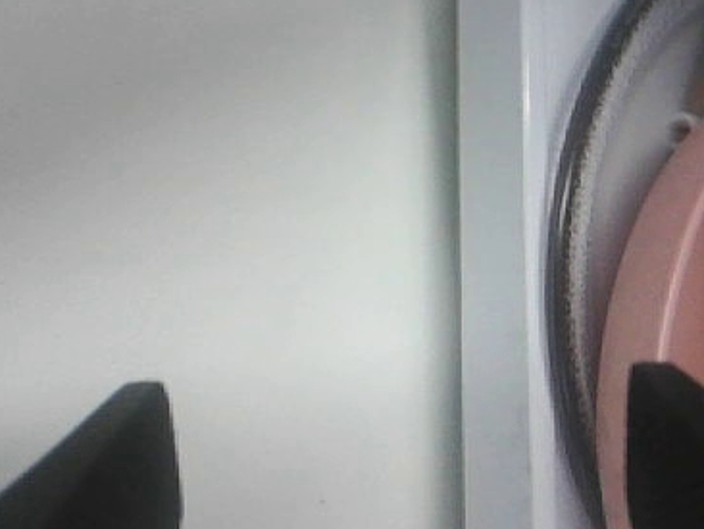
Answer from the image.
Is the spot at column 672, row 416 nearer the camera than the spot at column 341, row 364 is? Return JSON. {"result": true}
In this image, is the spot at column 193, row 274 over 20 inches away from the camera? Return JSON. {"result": false}
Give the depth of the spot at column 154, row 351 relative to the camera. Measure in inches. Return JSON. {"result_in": 9.6}
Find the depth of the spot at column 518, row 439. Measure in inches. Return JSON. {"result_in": 9.9}
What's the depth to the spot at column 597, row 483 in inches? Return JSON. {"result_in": 9.8}
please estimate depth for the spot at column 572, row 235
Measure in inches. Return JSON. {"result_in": 9.8}
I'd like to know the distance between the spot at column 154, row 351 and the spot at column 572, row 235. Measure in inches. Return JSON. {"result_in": 4.3}
